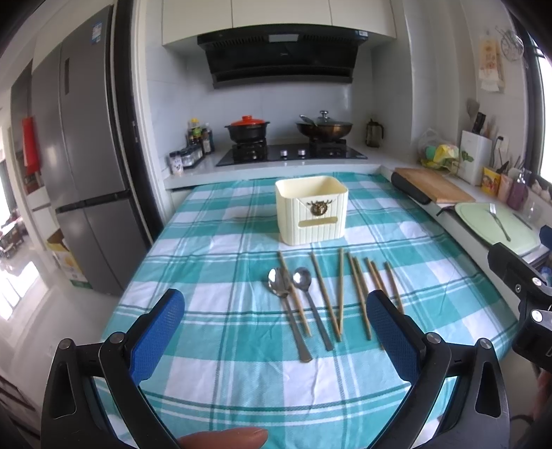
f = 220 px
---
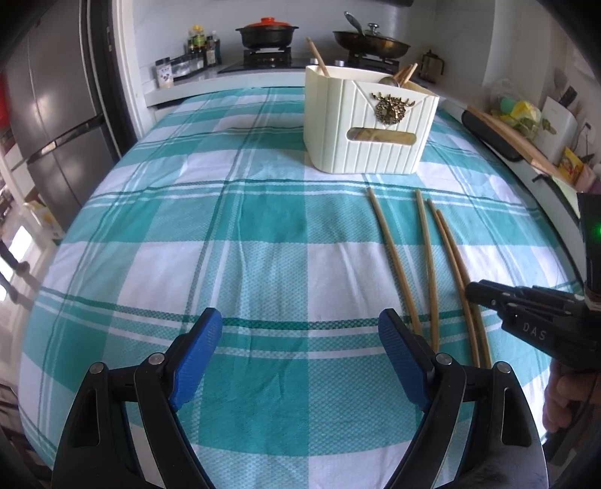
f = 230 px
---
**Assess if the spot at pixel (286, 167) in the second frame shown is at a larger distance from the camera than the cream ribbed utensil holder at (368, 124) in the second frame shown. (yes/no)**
yes

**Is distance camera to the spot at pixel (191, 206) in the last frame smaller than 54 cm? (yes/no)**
yes

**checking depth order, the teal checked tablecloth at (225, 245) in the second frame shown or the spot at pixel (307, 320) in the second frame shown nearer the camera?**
It's the spot at pixel (307, 320) in the second frame shown.

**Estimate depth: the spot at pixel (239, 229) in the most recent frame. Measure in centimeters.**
Its depth is about 22.0 cm.

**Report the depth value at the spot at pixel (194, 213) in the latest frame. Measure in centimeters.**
Around 23.4 cm.

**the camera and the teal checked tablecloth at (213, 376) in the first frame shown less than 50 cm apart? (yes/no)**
yes

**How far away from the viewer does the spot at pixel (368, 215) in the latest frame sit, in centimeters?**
23.4 cm from the camera.

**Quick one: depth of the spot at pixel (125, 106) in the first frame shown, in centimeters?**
64.9 cm.

